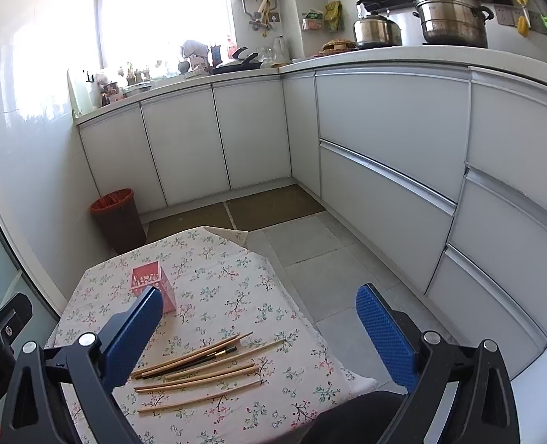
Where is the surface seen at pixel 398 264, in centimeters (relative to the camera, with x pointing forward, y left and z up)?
(76.0, -44.0, -14.8)

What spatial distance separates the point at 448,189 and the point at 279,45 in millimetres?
1592

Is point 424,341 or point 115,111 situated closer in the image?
point 424,341

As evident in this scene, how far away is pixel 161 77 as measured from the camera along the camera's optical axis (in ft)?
4.770

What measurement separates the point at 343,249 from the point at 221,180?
32.29 inches

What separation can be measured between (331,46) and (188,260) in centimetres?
138.2

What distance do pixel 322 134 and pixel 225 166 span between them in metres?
0.620

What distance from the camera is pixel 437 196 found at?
1.727 feet

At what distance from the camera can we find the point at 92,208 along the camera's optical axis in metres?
1.010

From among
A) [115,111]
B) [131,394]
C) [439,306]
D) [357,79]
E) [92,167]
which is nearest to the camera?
[131,394]

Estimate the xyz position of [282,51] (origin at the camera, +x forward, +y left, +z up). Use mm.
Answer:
(1457, -81, 1257)

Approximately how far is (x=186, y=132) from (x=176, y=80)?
0.666 meters

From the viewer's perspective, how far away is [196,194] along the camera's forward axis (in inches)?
55.36

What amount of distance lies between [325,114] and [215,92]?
2.023 feet

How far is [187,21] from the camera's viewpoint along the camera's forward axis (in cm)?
130.4

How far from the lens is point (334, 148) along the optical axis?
3.186 feet

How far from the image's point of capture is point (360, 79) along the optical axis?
65.5cm

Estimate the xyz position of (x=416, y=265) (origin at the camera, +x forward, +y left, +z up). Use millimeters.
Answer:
(662, -458, -139)

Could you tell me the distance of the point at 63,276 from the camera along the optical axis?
0.663 meters

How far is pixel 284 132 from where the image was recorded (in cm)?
138.8

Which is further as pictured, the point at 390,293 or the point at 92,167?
the point at 92,167

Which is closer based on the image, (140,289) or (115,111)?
(140,289)

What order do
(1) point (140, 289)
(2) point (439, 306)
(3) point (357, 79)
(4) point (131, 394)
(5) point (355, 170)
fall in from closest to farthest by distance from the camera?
(4) point (131, 394) → (1) point (140, 289) → (2) point (439, 306) → (3) point (357, 79) → (5) point (355, 170)
